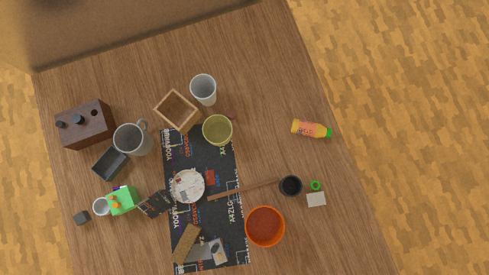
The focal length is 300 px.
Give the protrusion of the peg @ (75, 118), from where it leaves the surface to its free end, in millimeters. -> 23 millimetres
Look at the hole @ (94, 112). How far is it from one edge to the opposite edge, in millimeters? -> 20 millimetres
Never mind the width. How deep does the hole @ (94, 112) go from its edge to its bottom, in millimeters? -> 20 millimetres
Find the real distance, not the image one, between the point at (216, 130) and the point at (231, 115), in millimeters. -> 65 millimetres
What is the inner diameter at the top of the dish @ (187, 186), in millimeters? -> 96 millimetres
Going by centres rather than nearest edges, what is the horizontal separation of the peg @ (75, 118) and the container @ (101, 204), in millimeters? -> 248 millimetres
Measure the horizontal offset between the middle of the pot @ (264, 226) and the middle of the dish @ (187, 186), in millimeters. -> 242 millimetres
